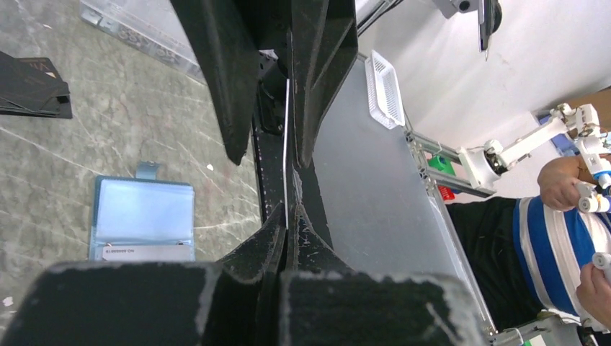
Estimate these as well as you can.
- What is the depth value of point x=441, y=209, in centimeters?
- About 82.3 cm.
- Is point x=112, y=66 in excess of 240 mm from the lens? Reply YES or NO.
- YES.
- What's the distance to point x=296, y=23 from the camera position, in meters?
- Around 0.129 m.
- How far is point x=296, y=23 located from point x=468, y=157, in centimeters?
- That's roughly 104.6 cm.
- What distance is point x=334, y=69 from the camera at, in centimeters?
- The camera is 17.2 cm from point x=334, y=69.
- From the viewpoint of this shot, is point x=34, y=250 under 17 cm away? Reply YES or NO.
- NO.
